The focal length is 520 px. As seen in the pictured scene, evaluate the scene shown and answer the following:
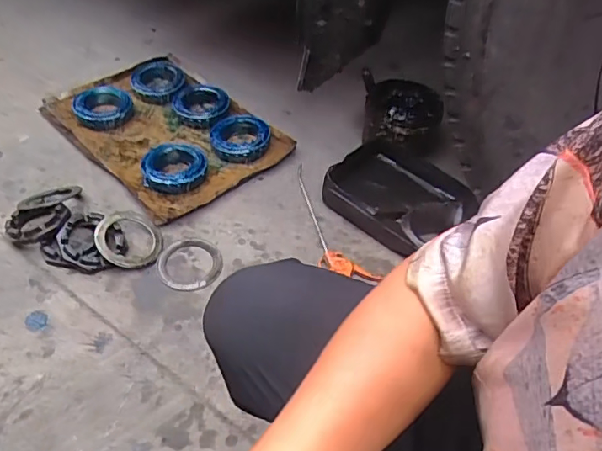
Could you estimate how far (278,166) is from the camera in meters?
1.194

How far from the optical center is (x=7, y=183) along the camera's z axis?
3.676ft

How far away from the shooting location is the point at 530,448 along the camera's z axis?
0.238 m

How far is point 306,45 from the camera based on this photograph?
1.027 metres

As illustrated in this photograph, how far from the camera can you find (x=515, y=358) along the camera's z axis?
10.77 inches

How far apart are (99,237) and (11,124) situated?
500 mm

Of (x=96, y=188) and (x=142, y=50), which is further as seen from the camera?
(x=142, y=50)

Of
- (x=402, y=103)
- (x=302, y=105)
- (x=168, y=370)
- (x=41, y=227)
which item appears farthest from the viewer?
(x=302, y=105)

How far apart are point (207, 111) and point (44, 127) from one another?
1.282ft

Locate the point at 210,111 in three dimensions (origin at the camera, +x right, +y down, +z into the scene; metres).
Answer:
(-0.225, -0.285, 1.290)

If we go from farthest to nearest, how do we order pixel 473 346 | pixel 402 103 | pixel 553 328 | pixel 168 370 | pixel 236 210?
pixel 402 103 > pixel 236 210 > pixel 168 370 > pixel 473 346 > pixel 553 328

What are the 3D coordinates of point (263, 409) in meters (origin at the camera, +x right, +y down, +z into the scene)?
(-0.037, 0.185, 0.520)

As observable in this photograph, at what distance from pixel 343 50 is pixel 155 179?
494 mm

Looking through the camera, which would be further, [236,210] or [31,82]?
[31,82]

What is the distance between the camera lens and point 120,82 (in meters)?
1.378

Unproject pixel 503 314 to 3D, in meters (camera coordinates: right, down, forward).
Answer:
(0.118, 0.052, 0.300)

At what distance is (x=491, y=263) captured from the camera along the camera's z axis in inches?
12.23

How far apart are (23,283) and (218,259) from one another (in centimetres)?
35.2

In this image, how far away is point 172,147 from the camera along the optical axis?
1.165 metres

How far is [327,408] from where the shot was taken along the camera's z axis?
11.92 inches

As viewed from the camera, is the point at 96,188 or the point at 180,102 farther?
the point at 180,102

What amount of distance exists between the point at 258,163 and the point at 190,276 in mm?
337

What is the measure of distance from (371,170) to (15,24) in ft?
3.865
